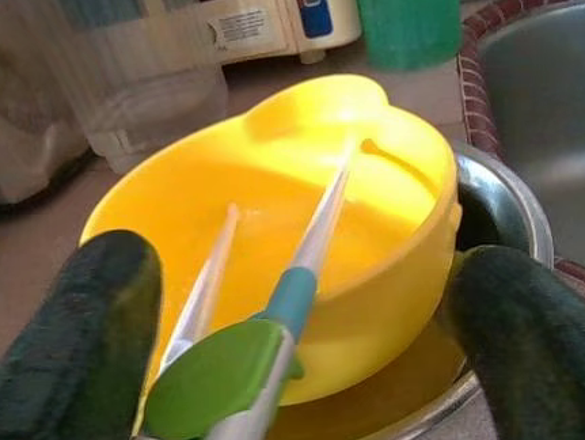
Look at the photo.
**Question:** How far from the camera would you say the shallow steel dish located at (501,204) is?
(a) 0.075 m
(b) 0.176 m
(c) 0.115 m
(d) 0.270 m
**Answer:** b

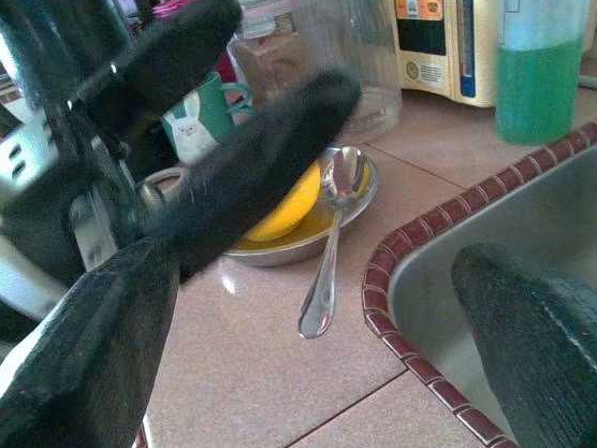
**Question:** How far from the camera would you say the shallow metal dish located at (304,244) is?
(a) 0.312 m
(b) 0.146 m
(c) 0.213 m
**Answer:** a

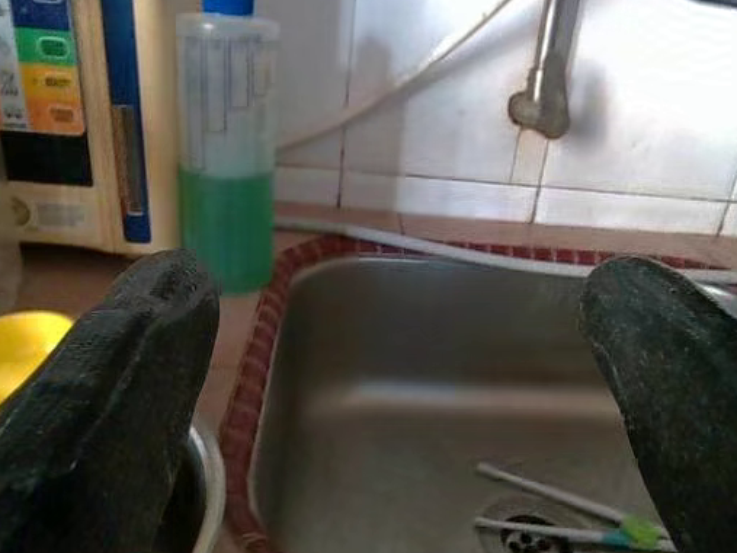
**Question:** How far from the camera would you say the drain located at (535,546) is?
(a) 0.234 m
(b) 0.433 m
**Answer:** b

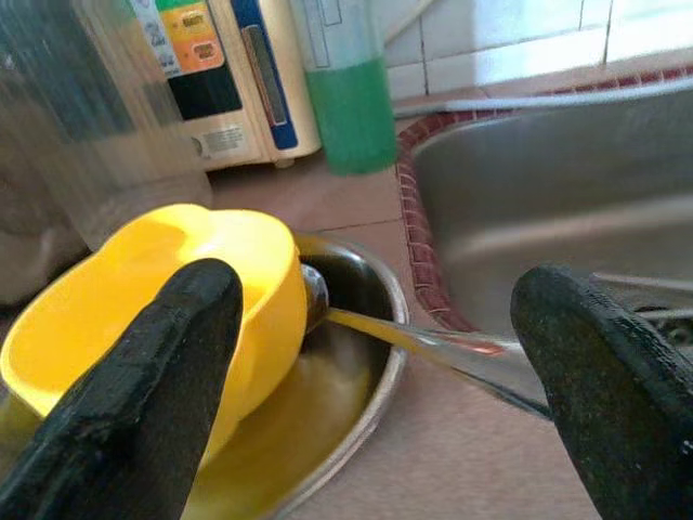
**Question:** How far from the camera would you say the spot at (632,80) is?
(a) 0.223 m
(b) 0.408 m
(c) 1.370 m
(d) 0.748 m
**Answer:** b

